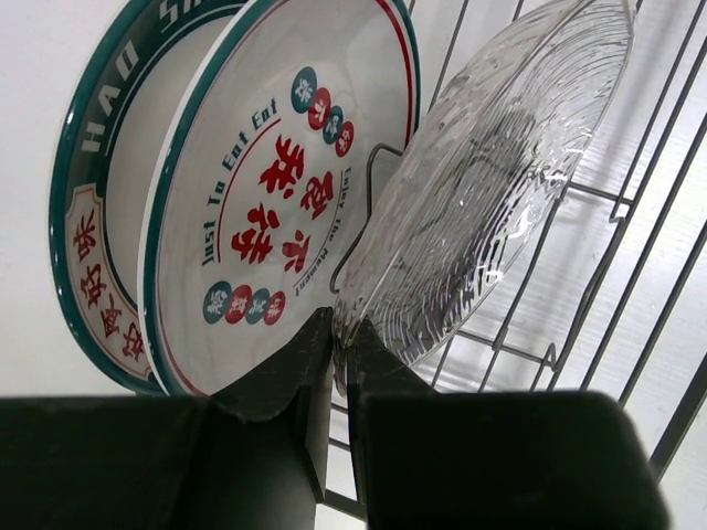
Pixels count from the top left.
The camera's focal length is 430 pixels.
The surface at 508,349 sits 0.30 meters from the camera.
The range from the camera to the surface at 262,117 is 0.16 meters.
Out of the surface at 485,166 and the surface at 538,326, closest to the camera is the surface at 485,166.
Measured from the camera, the closer of the surface at 169,39 and the surface at 370,44 is the surface at 169,39.
The distance between the lens and the surface at 373,75 is 0.21 meters.
The straight-line distance between the surface at 262,117 and the surface at 485,166 is 0.09 meters.
The vector from the surface at 373,75 to the surface at 508,349 has a length of 0.20 meters.
